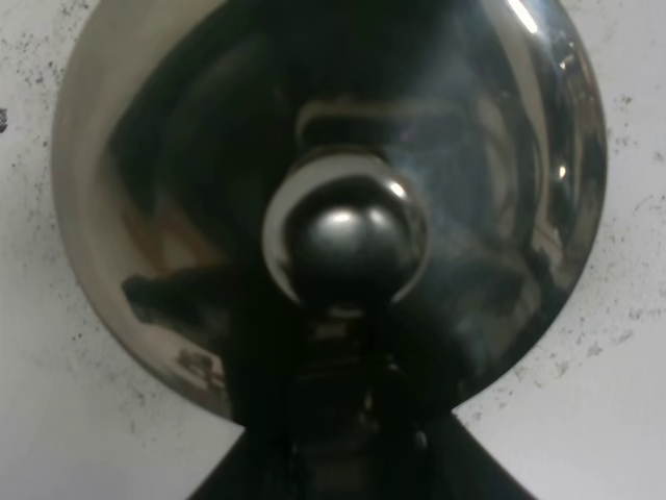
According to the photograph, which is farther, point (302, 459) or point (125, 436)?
point (125, 436)

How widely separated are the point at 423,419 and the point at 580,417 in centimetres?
8.0

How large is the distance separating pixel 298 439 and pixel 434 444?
0.02 m

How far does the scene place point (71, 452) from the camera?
171 mm

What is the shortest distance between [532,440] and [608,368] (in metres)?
0.03

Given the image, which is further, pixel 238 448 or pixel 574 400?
pixel 574 400

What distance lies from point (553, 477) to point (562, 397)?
0.069 ft

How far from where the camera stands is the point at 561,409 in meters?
0.17

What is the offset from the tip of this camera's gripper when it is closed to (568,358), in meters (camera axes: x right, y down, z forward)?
(0.055, -0.003, 0.038)

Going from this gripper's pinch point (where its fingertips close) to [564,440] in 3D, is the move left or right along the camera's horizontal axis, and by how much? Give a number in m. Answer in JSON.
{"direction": "right", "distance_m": 0.055}

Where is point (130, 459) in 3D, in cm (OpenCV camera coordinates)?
(-5.6, 5.6, 17.1)

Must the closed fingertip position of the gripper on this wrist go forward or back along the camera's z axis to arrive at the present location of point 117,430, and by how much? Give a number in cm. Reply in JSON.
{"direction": "forward", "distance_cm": 4.5}

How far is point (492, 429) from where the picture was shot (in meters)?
0.17

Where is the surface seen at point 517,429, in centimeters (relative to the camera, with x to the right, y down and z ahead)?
(4.7, 4.6, 16.6)

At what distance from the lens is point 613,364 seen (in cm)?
16.3

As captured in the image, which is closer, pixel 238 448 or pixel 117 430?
pixel 238 448

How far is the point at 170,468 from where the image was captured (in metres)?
0.17

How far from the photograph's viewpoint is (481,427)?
0.547ft

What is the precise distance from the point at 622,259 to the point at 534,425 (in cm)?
4.8

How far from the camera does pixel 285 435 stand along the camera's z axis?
0.10 m

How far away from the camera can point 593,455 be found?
165 millimetres

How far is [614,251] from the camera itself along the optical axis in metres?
0.16

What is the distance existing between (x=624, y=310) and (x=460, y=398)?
5.0 centimetres

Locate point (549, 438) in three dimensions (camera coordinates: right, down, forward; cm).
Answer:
(5.5, 4.8, 16.5)

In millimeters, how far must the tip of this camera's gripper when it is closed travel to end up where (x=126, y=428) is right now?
76
